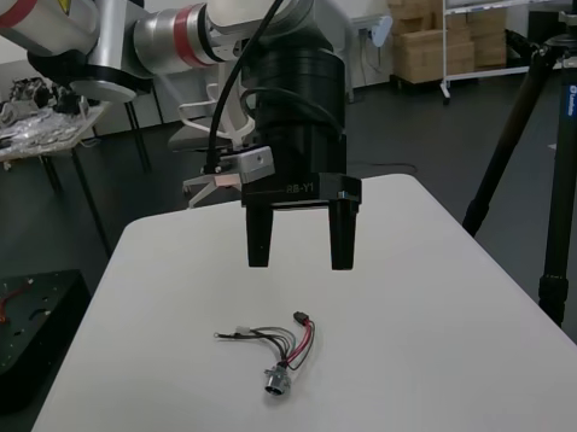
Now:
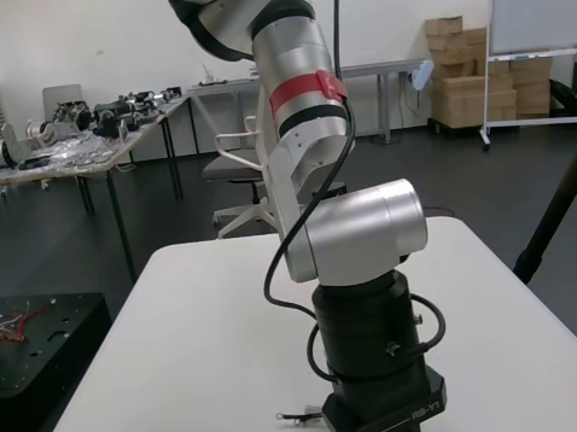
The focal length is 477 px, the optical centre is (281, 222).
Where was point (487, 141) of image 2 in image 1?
[447, 95]
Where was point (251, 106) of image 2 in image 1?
[212, 73]
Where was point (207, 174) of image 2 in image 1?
[173, 144]
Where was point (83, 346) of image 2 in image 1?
[65, 322]
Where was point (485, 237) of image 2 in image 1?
[447, 189]
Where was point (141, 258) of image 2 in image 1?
[114, 233]
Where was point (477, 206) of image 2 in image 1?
[439, 160]
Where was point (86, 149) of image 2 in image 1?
[48, 127]
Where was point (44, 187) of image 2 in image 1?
[7, 168]
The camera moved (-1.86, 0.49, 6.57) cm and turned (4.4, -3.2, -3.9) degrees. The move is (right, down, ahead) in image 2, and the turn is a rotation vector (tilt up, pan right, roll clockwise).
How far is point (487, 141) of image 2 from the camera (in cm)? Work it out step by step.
Same point in image 1: (447, 95)
Lens distortion: small
With the camera's turn undone = (447, 95) rotated by (-4.4, 3.2, 3.9) degrees = (482, 144)
Disparity in x = 482 − 487 = -5 px, too small to triangulate
Depth ≈ 422.7 cm
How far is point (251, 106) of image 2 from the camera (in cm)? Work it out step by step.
Same point in image 1: (212, 73)
Lens distortion: small
With the camera's turn undone = (212, 73) rotated by (-4.4, 3.2, 3.9) degrees = (249, 110)
Disparity in y = 110 − 106 = 4 px, too small to triangulate
Depth ≈ 459.8 cm
